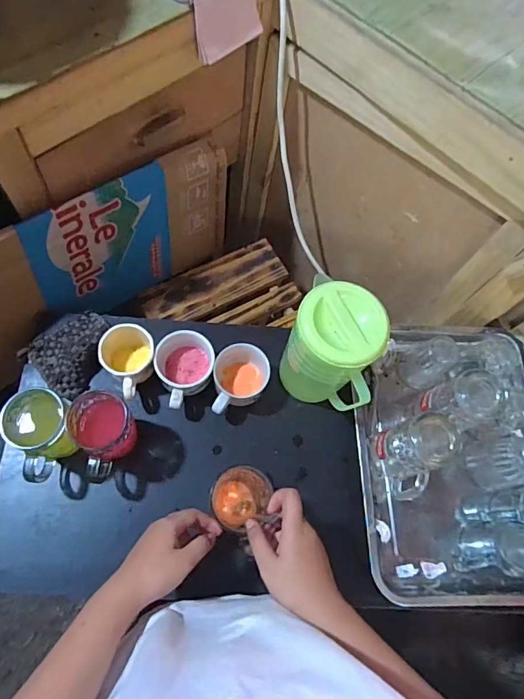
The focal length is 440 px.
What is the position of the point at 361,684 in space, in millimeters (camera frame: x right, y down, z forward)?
(64, 219, 304)

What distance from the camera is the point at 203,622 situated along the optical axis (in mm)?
419

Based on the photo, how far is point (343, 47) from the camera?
61.7cm

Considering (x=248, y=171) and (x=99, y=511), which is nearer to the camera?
(x=99, y=511)

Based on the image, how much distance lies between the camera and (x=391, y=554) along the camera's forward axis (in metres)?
0.622

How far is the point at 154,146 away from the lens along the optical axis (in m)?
0.698

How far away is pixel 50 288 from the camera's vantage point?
67.1 centimetres

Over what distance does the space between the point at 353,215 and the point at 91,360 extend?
0.561 m

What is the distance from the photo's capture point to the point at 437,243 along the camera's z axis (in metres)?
0.774

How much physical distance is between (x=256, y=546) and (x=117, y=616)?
14.7 cm

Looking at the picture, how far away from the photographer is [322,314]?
53.3 centimetres

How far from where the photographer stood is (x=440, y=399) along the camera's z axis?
25.06 inches

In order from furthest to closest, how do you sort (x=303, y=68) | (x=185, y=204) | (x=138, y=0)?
1. (x=185, y=204)
2. (x=303, y=68)
3. (x=138, y=0)

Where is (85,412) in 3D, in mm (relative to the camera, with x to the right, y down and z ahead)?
(-228, 80, 560)

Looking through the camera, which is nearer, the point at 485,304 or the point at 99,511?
the point at 99,511

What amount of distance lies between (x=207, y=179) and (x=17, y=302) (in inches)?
16.45

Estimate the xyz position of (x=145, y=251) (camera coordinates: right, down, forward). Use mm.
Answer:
(-211, -179, 775)

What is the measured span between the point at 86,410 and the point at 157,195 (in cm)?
36.9

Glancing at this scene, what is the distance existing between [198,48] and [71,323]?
446 mm

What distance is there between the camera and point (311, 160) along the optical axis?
83.6cm

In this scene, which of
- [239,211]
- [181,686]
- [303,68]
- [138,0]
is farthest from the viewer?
[239,211]

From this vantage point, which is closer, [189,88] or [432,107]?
[432,107]

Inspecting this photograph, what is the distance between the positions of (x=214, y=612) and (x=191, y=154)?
0.649 meters
